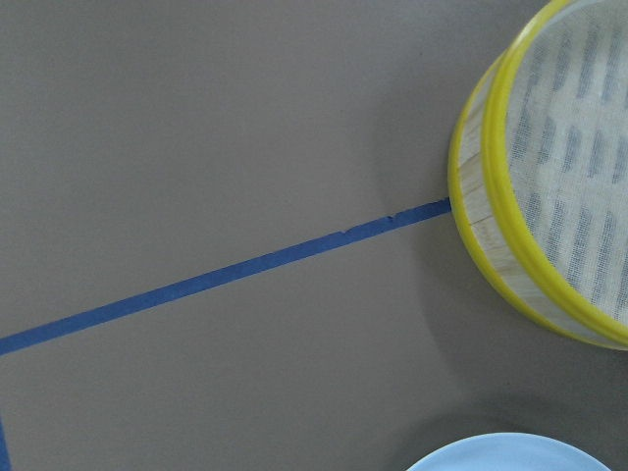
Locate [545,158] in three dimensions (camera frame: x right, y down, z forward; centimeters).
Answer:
(13.5, -4.6, 26.6)

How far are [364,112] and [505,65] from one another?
90 mm

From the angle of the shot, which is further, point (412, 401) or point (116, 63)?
point (116, 63)

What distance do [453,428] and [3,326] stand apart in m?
0.277

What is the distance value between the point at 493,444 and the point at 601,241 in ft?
0.431

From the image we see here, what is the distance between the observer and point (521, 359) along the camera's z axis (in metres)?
0.278

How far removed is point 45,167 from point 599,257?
1.106 ft

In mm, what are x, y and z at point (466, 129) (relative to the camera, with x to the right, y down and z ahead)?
(88, -62, 262)

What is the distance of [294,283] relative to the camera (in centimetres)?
28.1

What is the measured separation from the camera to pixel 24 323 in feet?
0.900

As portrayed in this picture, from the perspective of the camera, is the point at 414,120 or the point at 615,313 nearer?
the point at 615,313

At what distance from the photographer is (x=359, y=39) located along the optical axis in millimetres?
303

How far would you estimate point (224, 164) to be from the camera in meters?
0.289

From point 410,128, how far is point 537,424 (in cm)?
19.8

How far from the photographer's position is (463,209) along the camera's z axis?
266mm

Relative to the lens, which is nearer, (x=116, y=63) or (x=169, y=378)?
(x=169, y=378)

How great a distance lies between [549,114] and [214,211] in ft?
0.691

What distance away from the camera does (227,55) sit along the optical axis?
299 millimetres

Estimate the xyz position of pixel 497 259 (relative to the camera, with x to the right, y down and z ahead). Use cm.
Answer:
(10.1, 1.2, 25.1)

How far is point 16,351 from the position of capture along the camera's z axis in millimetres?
272

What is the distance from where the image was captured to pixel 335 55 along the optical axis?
30.1 centimetres
